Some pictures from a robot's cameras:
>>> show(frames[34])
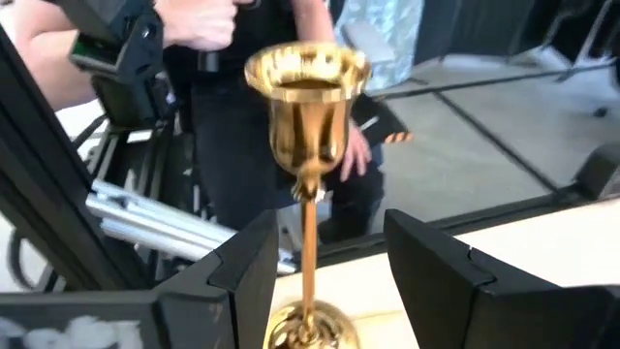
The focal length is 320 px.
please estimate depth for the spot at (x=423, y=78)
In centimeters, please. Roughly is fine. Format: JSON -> {"result_cm": 252}
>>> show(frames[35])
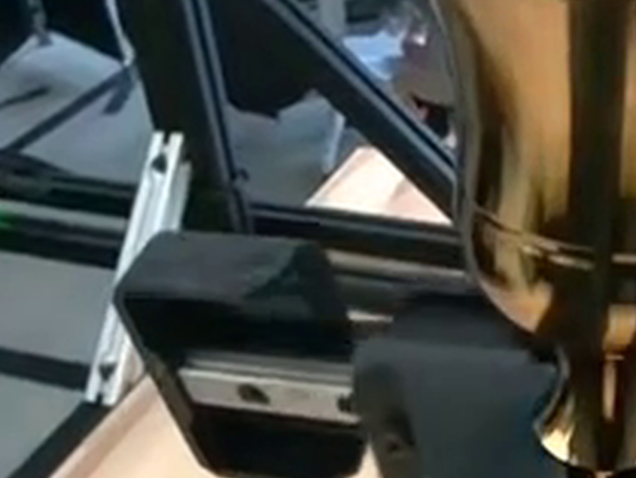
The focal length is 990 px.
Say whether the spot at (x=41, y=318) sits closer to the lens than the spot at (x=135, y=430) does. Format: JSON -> {"result": false}
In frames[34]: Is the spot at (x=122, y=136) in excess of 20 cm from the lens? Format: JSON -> {"result": true}
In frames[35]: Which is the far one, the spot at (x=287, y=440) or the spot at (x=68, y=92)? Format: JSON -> {"result": "spot at (x=68, y=92)"}
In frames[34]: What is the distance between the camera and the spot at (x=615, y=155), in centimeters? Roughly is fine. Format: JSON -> {"result_cm": 28}
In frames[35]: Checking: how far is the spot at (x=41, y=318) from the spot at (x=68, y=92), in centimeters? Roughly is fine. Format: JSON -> {"result_cm": 125}
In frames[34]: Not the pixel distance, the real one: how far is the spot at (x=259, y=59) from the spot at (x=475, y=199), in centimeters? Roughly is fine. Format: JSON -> {"result_cm": 162}
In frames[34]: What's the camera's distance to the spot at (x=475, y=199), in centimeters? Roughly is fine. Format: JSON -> {"result_cm": 148}
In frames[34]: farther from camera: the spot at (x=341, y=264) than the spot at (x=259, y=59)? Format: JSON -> {"result": true}
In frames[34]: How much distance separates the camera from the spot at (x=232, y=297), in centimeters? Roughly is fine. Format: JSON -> {"result_cm": 6}
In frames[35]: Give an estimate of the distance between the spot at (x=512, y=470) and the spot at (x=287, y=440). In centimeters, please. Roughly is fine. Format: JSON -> {"result_cm": 13}
